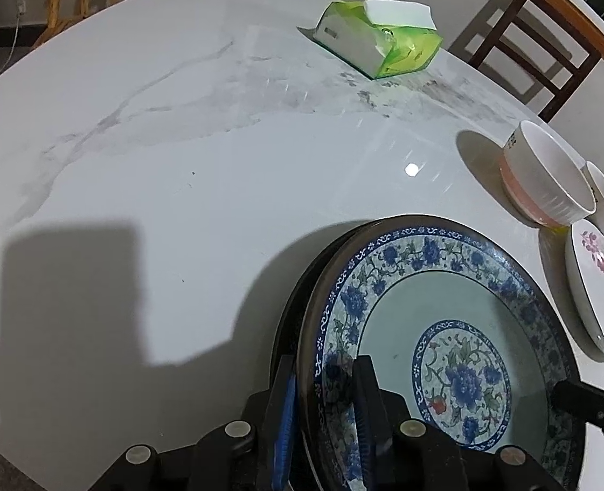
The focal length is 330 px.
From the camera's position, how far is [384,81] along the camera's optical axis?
1.080 ft

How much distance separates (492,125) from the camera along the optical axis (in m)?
0.369

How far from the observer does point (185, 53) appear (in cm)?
26.3

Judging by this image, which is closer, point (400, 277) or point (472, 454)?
point (472, 454)

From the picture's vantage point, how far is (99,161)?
0.179 m

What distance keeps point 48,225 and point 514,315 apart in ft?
0.940

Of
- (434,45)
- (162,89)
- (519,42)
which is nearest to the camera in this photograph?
(162,89)

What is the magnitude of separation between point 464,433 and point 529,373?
67mm

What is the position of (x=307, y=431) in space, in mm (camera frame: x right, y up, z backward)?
(1, -61, -97)

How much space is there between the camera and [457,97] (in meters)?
0.378

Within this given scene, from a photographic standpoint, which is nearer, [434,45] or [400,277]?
[400,277]

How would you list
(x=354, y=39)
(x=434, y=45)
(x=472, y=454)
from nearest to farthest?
(x=472, y=454) → (x=354, y=39) → (x=434, y=45)

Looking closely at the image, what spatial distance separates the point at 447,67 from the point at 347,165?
14.49 inches

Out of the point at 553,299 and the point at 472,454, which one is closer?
the point at 472,454

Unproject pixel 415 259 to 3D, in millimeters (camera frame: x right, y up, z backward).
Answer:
(58, -7, -165)

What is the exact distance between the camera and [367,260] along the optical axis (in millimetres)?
148

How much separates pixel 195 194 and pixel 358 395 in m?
0.142

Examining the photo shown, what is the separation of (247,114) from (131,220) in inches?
4.68

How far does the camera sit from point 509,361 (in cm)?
15.8

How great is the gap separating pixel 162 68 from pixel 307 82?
5.20 inches

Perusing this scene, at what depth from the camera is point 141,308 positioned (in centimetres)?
14.3

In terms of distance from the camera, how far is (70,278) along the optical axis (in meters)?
0.139

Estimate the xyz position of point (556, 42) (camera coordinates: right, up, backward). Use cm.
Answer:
(82.8, 73.0, -71.6)
